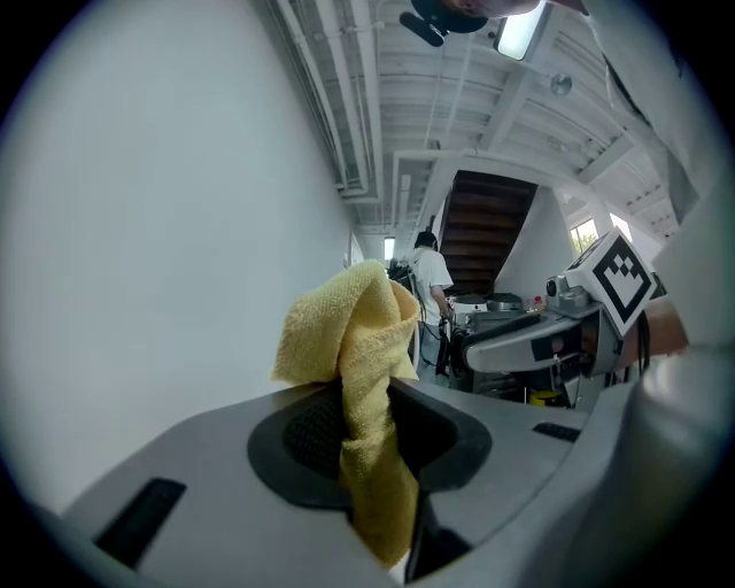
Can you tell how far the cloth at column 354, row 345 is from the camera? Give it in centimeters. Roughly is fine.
It's about 8 centimeters away.
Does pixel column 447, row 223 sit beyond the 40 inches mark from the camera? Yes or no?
Yes
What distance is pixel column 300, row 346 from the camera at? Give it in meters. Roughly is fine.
0.07 meters.
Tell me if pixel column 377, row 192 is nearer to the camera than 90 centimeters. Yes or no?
No
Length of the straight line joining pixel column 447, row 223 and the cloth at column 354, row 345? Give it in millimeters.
Around 2567 millimeters.
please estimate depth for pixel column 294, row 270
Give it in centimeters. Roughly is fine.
100 centimeters from the camera.
